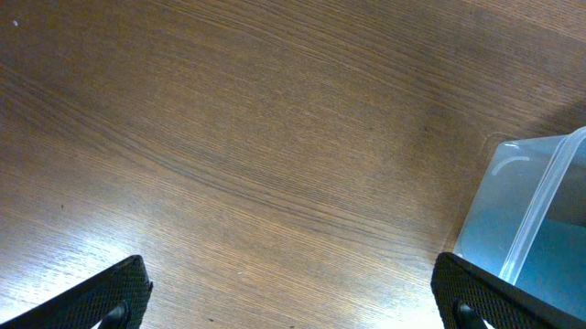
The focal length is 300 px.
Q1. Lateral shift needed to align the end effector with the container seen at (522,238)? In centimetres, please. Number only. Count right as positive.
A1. 15.6

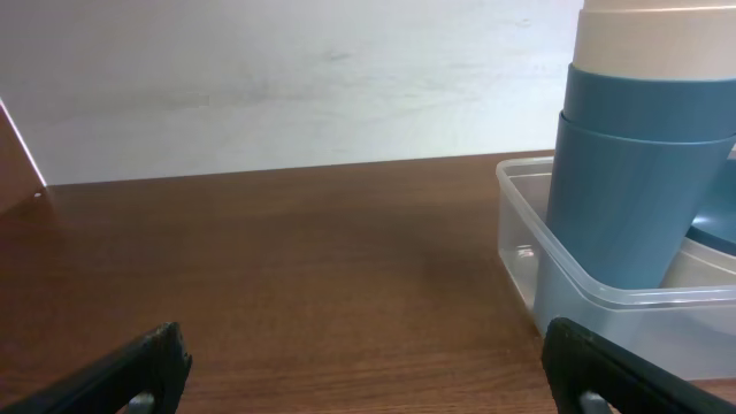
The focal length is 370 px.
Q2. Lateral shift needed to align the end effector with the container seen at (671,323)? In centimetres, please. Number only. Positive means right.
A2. 17.8

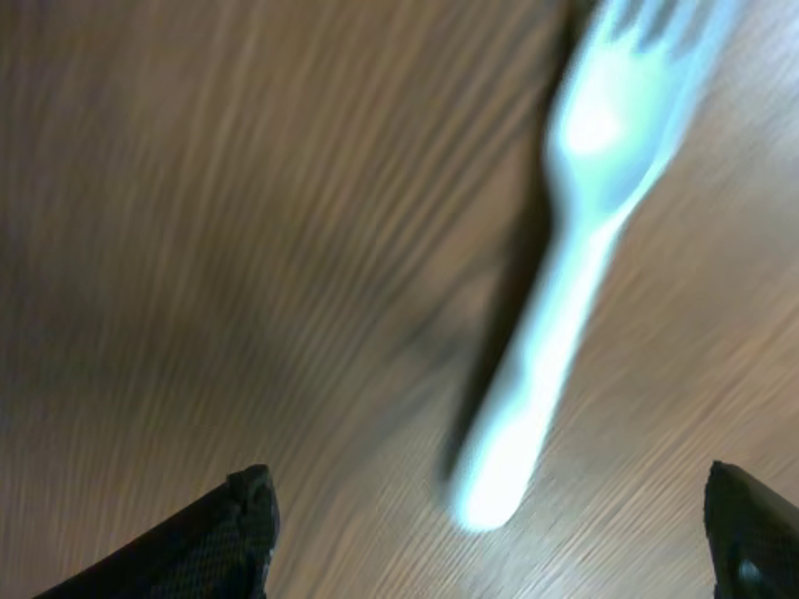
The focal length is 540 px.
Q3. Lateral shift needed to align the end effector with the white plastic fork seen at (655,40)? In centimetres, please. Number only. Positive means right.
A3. 3.3

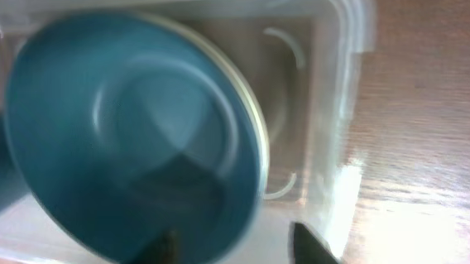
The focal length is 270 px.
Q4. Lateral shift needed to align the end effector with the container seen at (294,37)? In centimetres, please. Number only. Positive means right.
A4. 4.8

